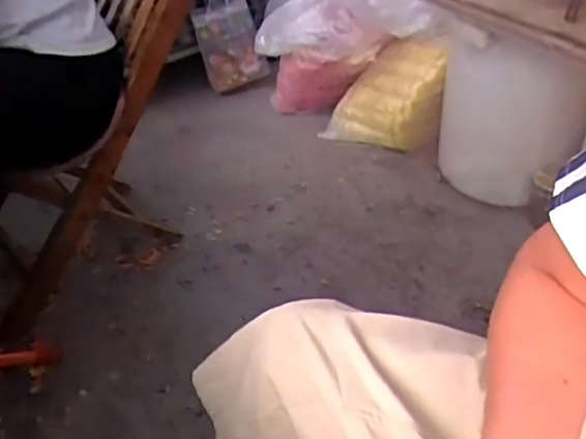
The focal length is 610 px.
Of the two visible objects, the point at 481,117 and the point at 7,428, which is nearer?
the point at 7,428

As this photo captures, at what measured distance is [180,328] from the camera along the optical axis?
3.765ft

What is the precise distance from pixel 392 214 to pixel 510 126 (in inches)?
13.58

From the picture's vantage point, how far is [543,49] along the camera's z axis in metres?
1.100

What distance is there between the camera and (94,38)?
0.972 meters

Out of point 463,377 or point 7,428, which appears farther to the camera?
point 7,428

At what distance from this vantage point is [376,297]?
1256mm

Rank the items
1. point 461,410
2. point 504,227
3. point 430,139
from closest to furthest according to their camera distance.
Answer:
point 461,410, point 504,227, point 430,139

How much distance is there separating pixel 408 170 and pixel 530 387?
1.200 m

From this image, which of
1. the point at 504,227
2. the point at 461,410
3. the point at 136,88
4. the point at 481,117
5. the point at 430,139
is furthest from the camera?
the point at 430,139

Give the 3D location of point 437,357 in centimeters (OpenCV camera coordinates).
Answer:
(12.7, 12.1, 53.9)

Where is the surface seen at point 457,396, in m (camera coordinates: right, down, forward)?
(0.138, 0.148, 0.514)

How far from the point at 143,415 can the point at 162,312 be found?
8.37 inches

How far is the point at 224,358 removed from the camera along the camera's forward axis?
69.1cm

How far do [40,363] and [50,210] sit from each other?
0.314 meters

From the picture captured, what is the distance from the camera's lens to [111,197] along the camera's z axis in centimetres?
133.2

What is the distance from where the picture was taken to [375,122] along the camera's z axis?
152.9 centimetres

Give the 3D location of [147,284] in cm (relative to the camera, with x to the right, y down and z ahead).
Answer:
(-29.4, 13.1, 124.1)

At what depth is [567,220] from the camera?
358 mm

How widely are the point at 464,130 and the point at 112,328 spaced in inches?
32.00

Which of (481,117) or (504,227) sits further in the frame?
(504,227)

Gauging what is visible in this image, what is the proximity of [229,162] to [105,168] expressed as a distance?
421 millimetres

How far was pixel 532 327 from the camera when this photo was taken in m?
0.378
